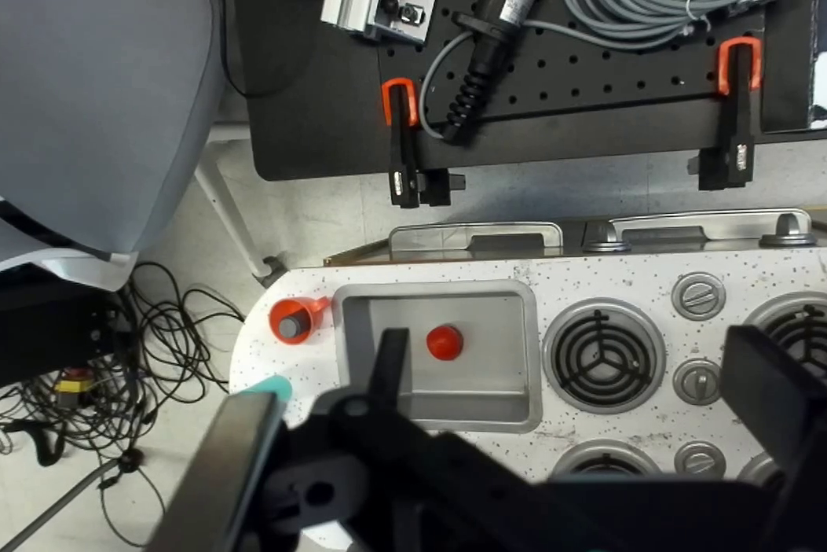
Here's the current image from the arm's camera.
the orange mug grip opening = 6.4 cm
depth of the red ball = 73.7 cm
